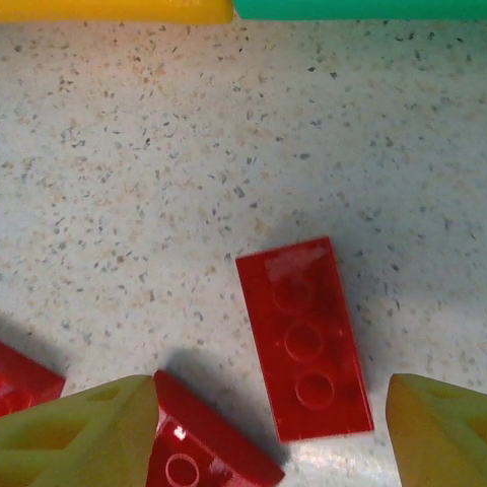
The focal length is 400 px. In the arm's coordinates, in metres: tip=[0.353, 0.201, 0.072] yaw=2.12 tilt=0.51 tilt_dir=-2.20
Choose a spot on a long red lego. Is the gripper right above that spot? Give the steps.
Long red lego: at (300, 325)
Going straight down, the gripper lands at: (295, 353)
Gap right in the picture ≈ 0.001 m
Gap up in the picture ≈ 0.010 m
Picture right, in the arm's axes = (cos(yaw), sin(yaw)) = (cos(2.12), sin(2.12)) = (-0.522, 0.853)
Picture up, in the arm's axes = (-sin(yaw), cos(yaw)) = (-0.853, -0.522)
Move = gap right × picture right + gap up × picture up = 0.001 × (-0.522, 0.853) + 0.010 × (-0.853, -0.522) = (-0.009, -0.004) m
Target = tip + move = (0.353, 0.201) + (-0.009, -0.004) = (0.344, 0.197) m
Length of the move = √((-0.009)² + (-0.004)²) = 0.010 m
Lined up (within 0.02 m)? 0.010 < 0.02, so yes
